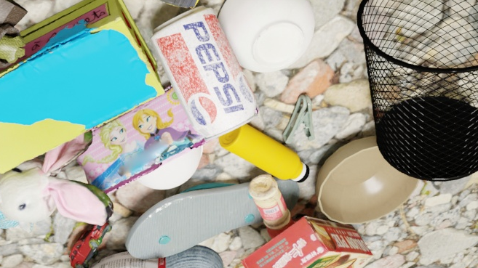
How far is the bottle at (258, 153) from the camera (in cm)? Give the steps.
Edge pixels: (227, 133), (307, 177)
True span ≈ 12.4 cm
Apparent span = sqrt((307 - 227)^2 + (177 - 133)^2) = 91 px
Focal length ≈ 670 px
Distance from the camera = focal length * true span / apparent span = 670 * 12.4 / 91 = 91.3 cm
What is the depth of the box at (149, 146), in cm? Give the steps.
Edge pixels: (85, 172), (187, 115)
True span ≈ 14.4 cm
Apparent span = sqrt((187 - 85)^2 + (172 - 115)^2) = 117 px
Distance from the camera = focal length * true span / apparent span = 670 * 14.4 / 117 = 82.5 cm
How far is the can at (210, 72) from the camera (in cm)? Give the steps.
Edge pixels: (176, 16), (233, 130)
True span ≈ 14.2 cm
Apparent span = sqrt((233 - 176)^2 + (130 - 16)^2) = 127 px
Distance from the camera = focal length * true span / apparent span = 670 * 14.2 / 127 = 74.9 cm
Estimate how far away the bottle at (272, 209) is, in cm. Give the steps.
Edge pixels: (257, 175), (283, 230)
True span ≈ 8.4 cm
Apparent span = sqrt((283 - 257)^2 + (230 - 175)^2) = 61 px
Distance from the camera = focal length * true span / apparent span = 670 * 8.4 / 61 = 92.3 cm
